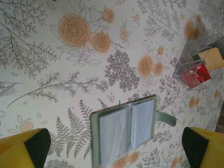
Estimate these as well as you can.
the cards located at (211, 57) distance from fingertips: 33.4 cm
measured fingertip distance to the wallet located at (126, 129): 16.2 cm
